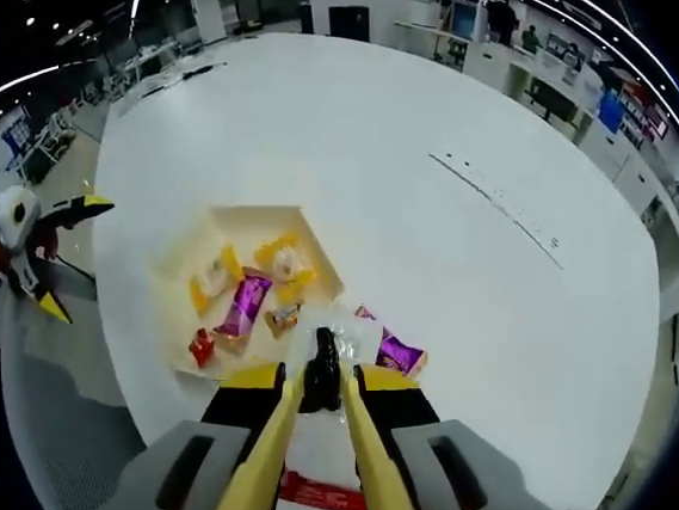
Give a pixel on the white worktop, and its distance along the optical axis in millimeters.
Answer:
(445, 116), 466 millimeters

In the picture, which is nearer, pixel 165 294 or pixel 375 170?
pixel 165 294

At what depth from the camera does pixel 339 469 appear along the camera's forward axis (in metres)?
0.17

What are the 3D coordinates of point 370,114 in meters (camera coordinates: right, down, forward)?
(0.067, -0.286, 0.455)

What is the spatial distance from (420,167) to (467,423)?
35.3 cm

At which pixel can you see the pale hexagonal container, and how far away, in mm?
[257, 216], 289 mm

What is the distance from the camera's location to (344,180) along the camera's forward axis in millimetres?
349

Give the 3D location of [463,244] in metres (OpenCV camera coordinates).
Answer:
(0.158, -0.013, 0.294)

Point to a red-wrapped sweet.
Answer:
(323, 493)

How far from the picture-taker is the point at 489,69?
1348 millimetres

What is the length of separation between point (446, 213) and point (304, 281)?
21.3 centimetres

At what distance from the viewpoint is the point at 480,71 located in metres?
1.42

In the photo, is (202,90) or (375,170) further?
(202,90)

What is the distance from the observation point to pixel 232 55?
872mm

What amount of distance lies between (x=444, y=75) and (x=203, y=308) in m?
0.91

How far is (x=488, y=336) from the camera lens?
233 mm

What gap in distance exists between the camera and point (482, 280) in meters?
0.27

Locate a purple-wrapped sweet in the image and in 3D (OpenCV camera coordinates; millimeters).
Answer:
(399, 351), at (56, 88, 215)

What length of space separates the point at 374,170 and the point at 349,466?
14.75 inches

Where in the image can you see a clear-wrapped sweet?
(344,340)

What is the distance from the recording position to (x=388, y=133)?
41.8 cm

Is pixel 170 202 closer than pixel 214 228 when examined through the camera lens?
No
